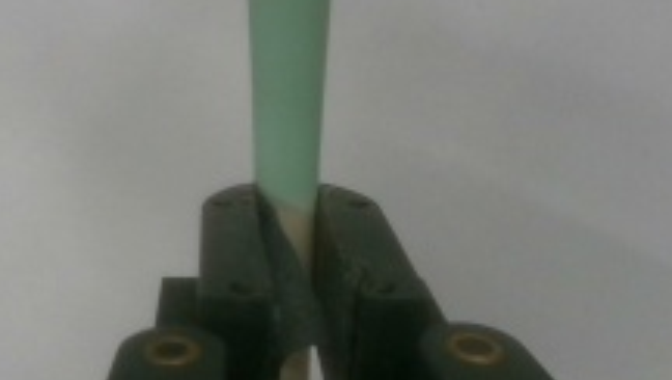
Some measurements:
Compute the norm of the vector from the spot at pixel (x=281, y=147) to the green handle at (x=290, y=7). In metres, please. The real-world distance between the spot at pixel (x=281, y=147) and the green handle at (x=290, y=7) is approximately 0.017 metres.
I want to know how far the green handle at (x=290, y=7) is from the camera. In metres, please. In this image, the depth of the green handle at (x=290, y=7) is roughly 0.078 metres.
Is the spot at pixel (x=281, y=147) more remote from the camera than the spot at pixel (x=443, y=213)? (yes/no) No
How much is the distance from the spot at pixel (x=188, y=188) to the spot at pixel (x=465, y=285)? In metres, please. Between the spot at pixel (x=188, y=188) and the spot at pixel (x=465, y=285), the distance is 0.075 metres.
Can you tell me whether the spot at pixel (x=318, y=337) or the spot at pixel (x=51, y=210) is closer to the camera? Weighing the spot at pixel (x=318, y=337) against the spot at pixel (x=51, y=210) for camera distance, the nearer is the spot at pixel (x=318, y=337).
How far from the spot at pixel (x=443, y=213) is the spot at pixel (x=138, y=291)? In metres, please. The real-world distance between the spot at pixel (x=138, y=291) and the spot at pixel (x=443, y=213) is approximately 0.081 metres.
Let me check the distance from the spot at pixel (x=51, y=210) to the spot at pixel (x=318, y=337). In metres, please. Measured in 3D, the distance from the spot at pixel (x=51, y=210) to the spot at pixel (x=318, y=337) is 0.115 metres.
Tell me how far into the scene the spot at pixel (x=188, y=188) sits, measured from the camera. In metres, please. From the lens, the spot at pixel (x=188, y=188) is about 0.179 metres away.
